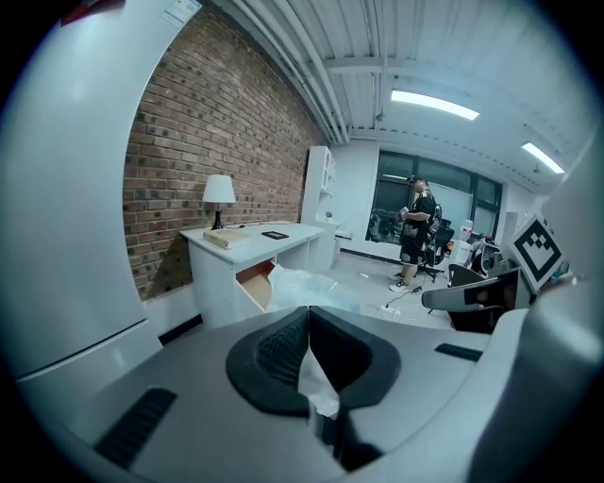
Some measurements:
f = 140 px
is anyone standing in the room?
Yes, someone in dark clothes is standing toward the back.
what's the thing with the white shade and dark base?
a table lamp
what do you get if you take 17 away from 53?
53 minus 17 is 36.
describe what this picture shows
A wide-angle gripper view of a room with a brick wall, a white desk with a lamp on it, a person standing near dark windows, and black gripper jaws in front.
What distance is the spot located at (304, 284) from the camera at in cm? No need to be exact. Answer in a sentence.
From the look of it, the spot located at (304, 284) is 12 centimetres from the camera.
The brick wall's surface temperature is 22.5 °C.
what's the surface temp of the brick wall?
22.5 °C
